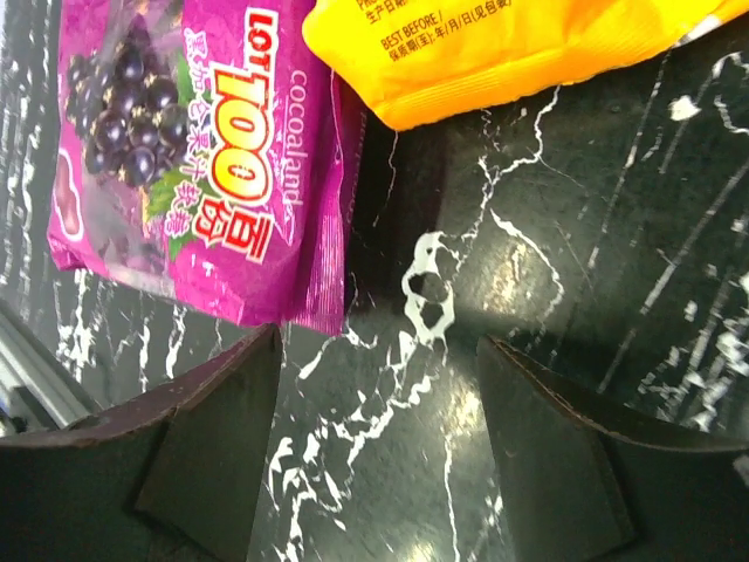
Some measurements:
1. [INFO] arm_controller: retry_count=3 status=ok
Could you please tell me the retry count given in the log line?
The retry count is 3.
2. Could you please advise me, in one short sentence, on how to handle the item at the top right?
Hold it gently by an edge so that it does not tear or get crushed.
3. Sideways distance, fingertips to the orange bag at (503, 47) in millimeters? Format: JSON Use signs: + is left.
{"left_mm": -34}
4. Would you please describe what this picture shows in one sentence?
Two dark gripper fingers point towards a purple packet with dark fruit printed on it and a yellow-orange packet, both on a black surface with white marble-like veins.
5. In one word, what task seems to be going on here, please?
Grasping
